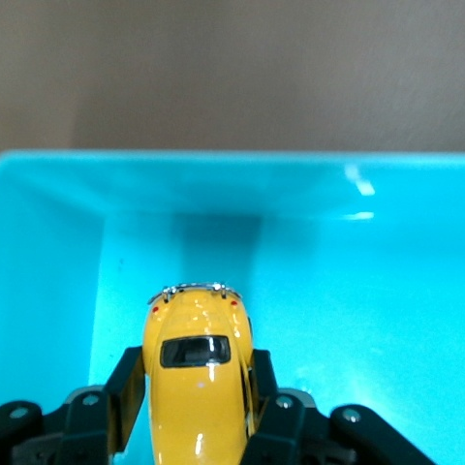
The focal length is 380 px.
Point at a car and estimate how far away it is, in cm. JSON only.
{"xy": [198, 373], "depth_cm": 13.9}
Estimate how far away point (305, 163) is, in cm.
17.4
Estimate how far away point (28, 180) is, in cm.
20.1
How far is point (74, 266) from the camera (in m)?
0.244
